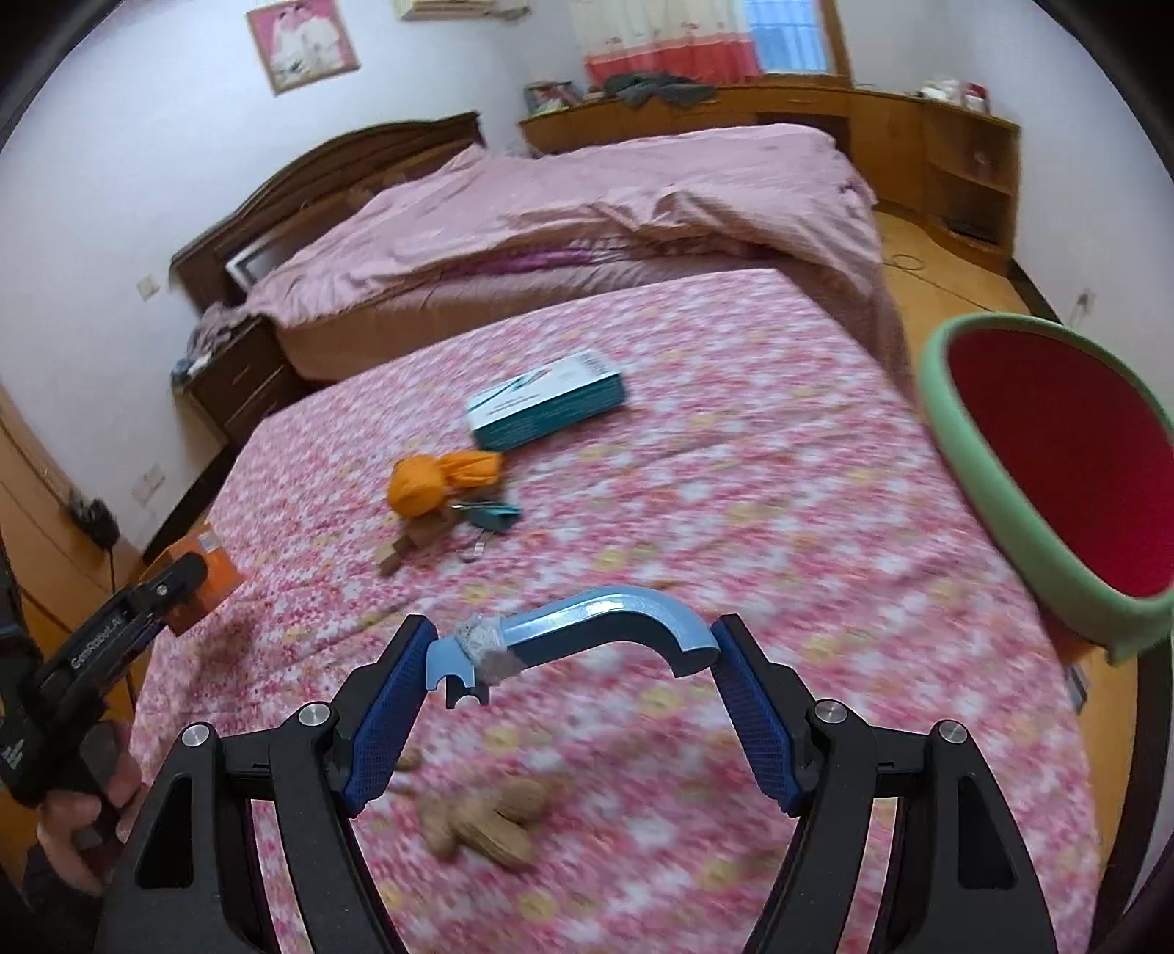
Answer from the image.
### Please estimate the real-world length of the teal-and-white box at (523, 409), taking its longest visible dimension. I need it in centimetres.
8.6

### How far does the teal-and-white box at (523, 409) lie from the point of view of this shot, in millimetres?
239

